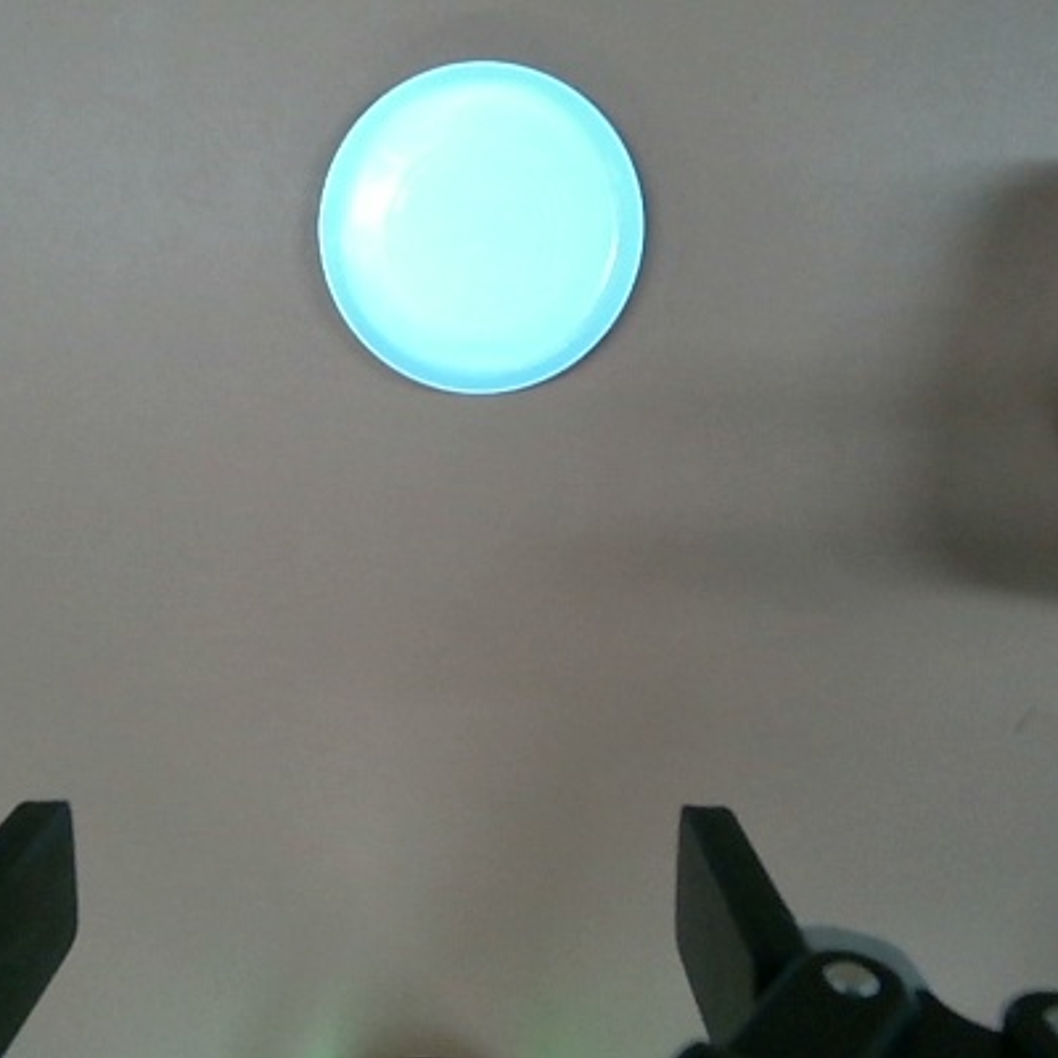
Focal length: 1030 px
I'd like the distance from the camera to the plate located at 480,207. about 23 in
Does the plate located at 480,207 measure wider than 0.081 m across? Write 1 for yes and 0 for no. 1
